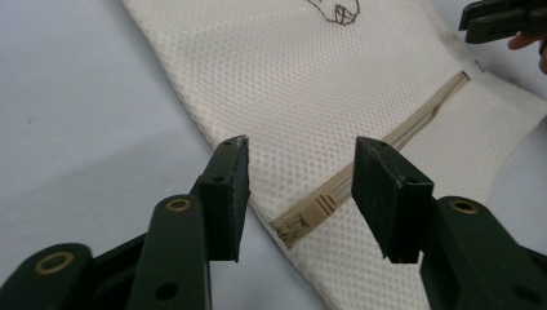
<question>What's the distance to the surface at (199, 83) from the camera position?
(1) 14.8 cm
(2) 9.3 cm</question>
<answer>1</answer>
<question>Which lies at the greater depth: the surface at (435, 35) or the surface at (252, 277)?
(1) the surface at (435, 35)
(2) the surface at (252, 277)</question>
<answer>1</answer>
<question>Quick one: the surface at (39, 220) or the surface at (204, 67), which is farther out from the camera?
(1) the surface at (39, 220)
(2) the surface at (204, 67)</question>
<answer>2</answer>
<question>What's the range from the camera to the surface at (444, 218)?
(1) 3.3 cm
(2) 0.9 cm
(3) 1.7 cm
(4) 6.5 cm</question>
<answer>4</answer>
